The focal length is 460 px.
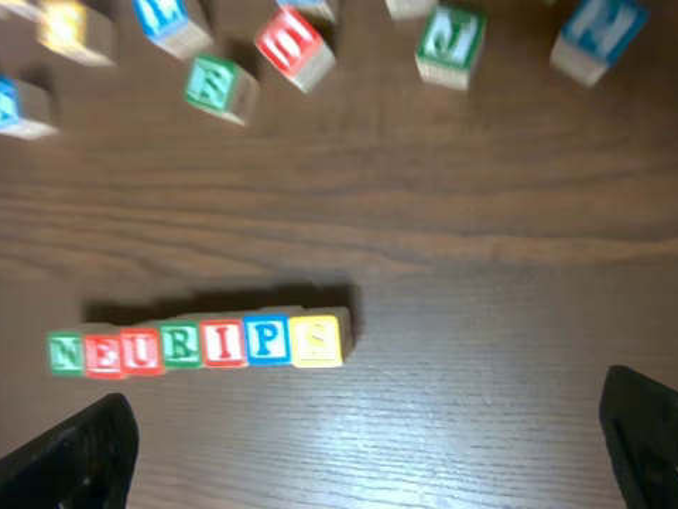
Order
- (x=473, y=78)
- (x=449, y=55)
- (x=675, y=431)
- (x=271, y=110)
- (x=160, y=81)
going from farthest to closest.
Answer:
(x=160, y=81), (x=271, y=110), (x=473, y=78), (x=449, y=55), (x=675, y=431)

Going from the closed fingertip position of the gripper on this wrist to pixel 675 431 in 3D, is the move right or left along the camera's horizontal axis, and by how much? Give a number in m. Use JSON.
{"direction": "right", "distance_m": 0.051}

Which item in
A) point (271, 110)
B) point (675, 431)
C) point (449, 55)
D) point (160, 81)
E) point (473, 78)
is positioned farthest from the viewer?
point (160, 81)

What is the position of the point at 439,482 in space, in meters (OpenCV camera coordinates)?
(0.064, 0.144, 0.286)

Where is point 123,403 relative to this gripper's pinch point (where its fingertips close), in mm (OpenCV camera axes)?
(-47, -4, 0)

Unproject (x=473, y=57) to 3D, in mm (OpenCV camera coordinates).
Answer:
(71, -104, 238)

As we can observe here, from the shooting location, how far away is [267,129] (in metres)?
0.30

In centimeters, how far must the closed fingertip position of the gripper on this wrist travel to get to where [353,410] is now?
21.5

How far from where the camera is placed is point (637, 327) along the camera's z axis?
251 millimetres

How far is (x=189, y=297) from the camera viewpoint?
327 mm

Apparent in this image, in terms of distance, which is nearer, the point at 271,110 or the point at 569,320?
the point at 569,320

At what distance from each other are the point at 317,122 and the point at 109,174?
0.16m

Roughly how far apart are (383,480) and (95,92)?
33.9 cm

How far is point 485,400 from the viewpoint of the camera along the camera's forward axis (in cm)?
27.6

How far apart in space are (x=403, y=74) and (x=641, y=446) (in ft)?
0.81

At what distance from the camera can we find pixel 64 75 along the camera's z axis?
0.34 m

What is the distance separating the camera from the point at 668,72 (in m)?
0.24

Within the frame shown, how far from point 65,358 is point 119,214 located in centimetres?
10.7

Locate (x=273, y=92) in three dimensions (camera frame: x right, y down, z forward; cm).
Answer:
(-4.3, -10.6, 30.2)

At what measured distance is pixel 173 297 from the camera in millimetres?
330

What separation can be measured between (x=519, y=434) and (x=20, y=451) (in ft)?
0.87

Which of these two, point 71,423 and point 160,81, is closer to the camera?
point 71,423

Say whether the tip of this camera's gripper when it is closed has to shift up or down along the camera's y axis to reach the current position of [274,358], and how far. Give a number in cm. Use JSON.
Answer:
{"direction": "down", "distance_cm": 2.8}

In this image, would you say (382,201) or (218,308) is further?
(218,308)

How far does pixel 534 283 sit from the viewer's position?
0.26m

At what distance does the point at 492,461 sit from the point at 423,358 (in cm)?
7.5

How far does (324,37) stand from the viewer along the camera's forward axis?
0.29m
